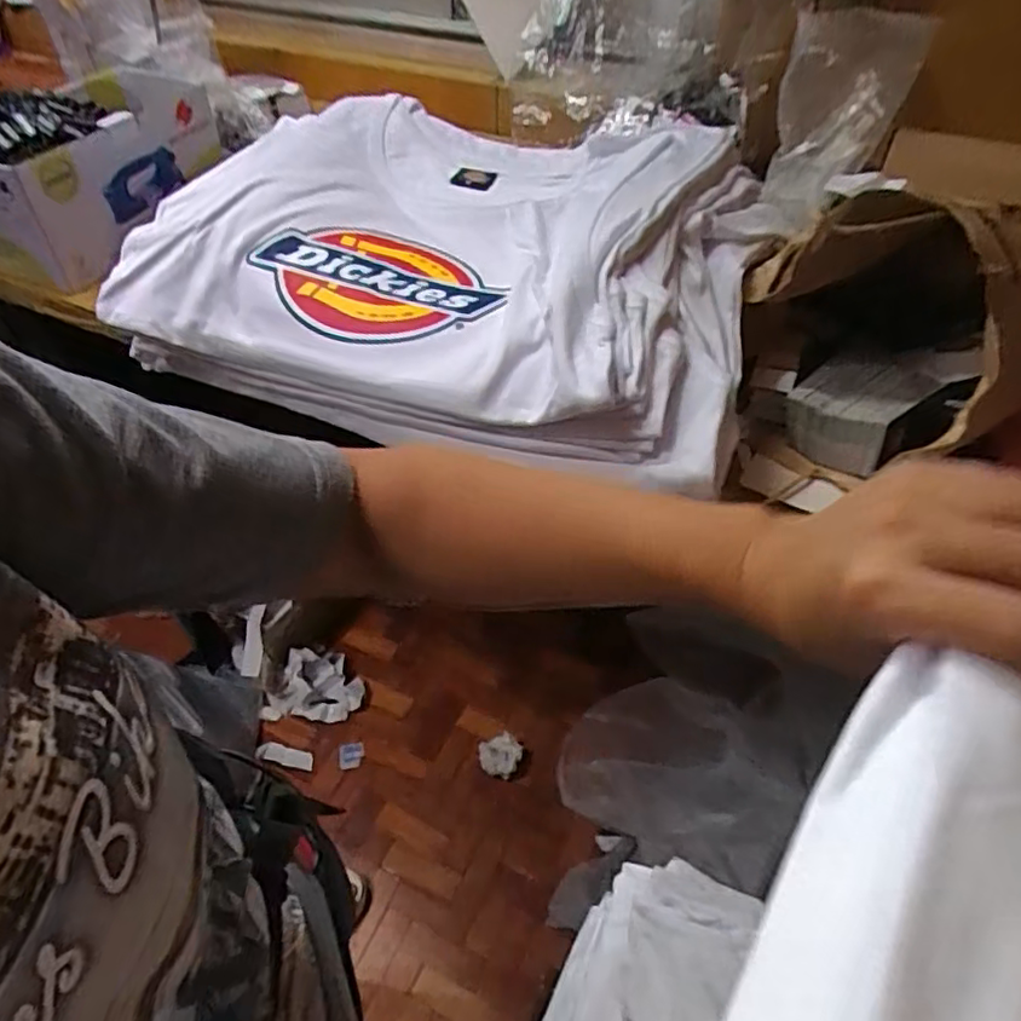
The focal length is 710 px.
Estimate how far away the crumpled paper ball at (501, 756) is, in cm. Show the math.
Edges: (504, 731), (504, 780)
True span ≈ 8.8 cm
Span in the image = 780 − 731 = 49 px
Distance = focal length × true span / span in the image = 710 × 8.8 / 49 = 127.5 cm
